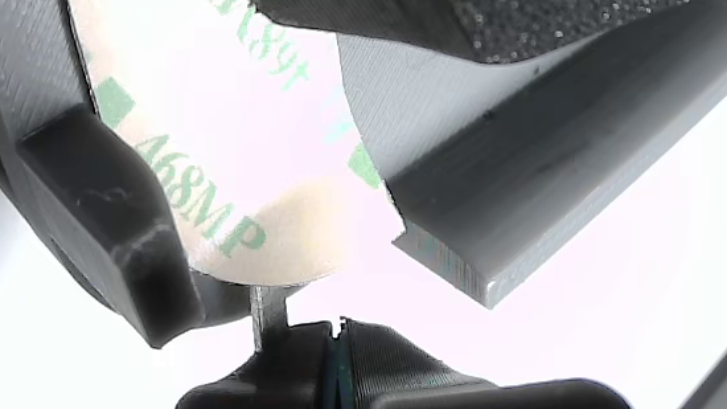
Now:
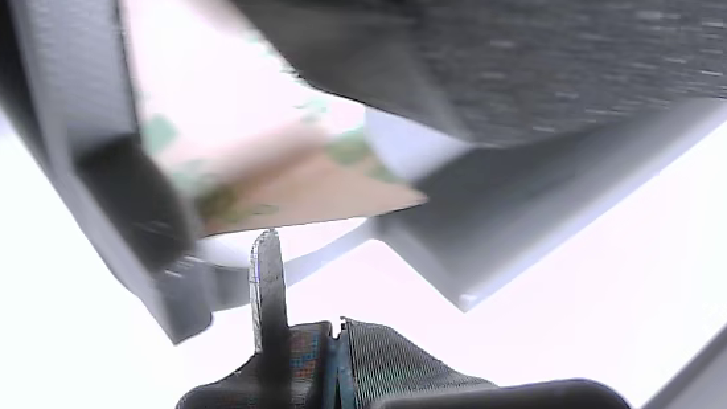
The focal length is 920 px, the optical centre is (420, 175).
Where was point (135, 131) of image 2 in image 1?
[85, 101]
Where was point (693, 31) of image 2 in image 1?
out of view
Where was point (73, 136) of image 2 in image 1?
[14, 108]
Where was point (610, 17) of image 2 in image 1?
out of view
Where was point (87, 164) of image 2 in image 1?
[32, 140]
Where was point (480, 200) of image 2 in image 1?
[487, 180]
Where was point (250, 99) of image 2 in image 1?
[215, 62]
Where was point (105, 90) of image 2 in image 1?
[46, 51]
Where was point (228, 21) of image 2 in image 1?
out of view
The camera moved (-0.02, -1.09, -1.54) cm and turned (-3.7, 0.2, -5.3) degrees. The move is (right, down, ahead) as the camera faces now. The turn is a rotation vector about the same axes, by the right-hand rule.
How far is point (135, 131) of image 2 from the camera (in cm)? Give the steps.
In image 1: (85, 101)
Lens distortion: too large to triangulate
Estimated depth ≈ 10.0 cm
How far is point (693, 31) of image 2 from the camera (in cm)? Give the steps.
In image 1: out of view, so can't triangulate
Estimated depth ≈ 7.5 cm
